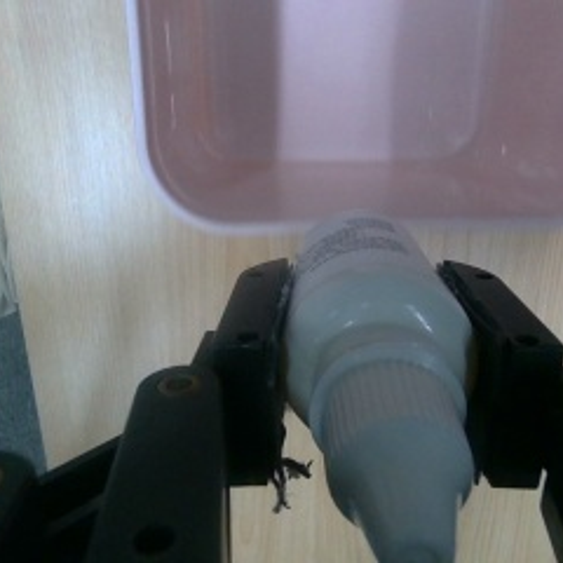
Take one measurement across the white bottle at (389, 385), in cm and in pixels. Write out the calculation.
Physical span ≈ 2.6 cm
Opposite edges: (289, 387), (463, 384)
Span in the image = √((463 − 289)² + (387 − 384)²) = 174 px
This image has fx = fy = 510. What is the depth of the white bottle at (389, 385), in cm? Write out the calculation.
Depth = focal length × physical span ÷ span in the image = 510 × 2.6 ÷ 174 = 7.6 cm
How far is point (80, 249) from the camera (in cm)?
27.3
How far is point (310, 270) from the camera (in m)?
0.09
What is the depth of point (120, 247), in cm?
27.4
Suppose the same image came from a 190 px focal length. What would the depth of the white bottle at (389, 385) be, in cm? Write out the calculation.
Depth = focal length × physical span ÷ span in the image = 190 × 2.6 ÷ 174 = 2.8 cm
